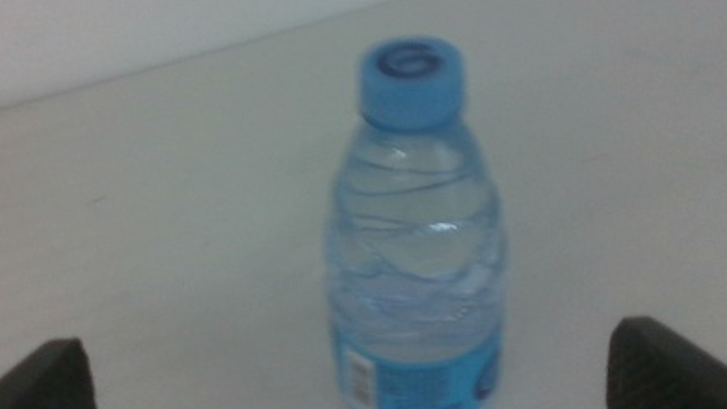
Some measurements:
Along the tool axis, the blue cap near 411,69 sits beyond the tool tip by 0.15 m.
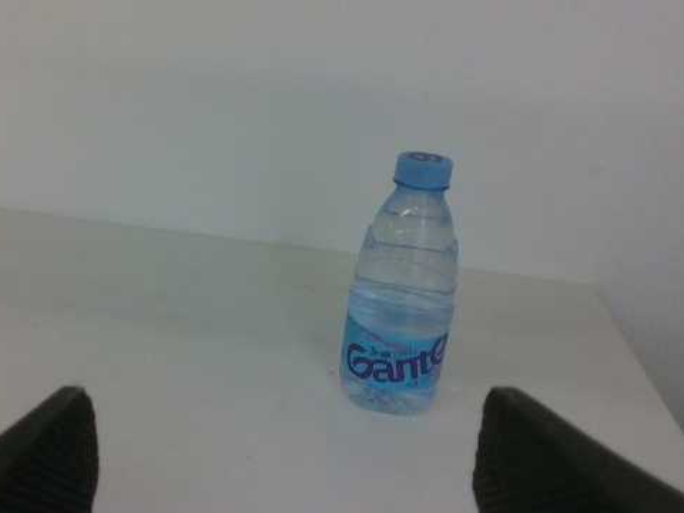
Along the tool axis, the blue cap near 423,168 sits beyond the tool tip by 0.25 m.
